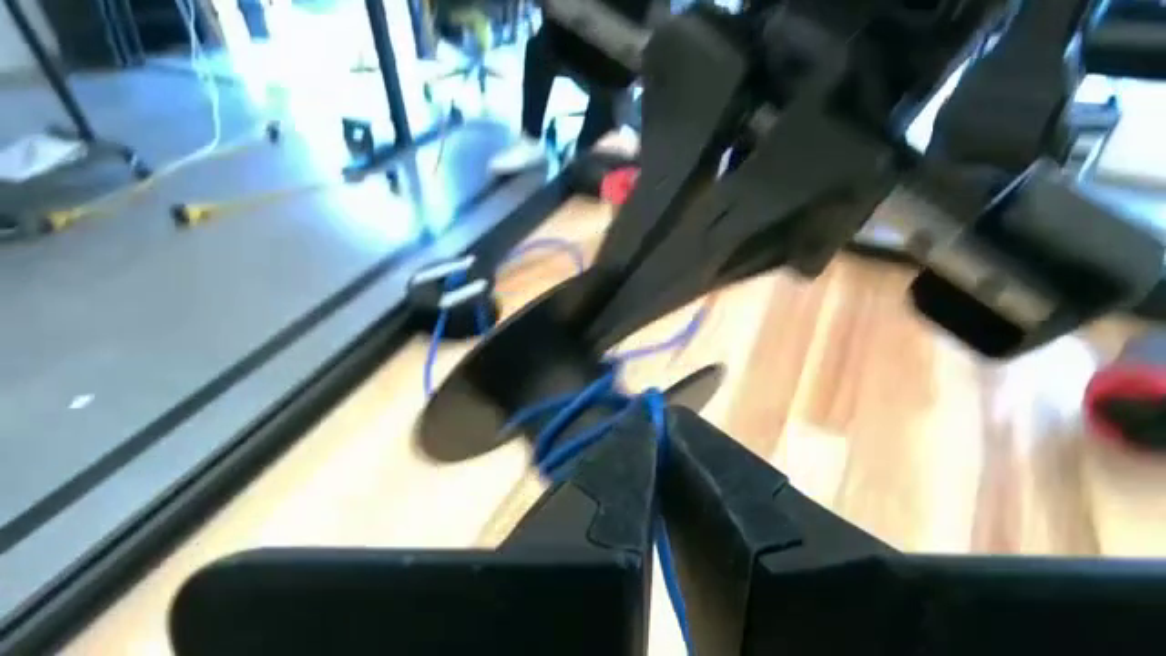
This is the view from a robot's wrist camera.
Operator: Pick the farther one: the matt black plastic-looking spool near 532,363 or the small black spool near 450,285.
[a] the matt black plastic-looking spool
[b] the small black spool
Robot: b
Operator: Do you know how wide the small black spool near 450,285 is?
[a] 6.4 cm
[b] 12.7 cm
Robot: a
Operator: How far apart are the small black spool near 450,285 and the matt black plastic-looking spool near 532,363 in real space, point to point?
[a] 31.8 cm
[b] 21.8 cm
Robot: a
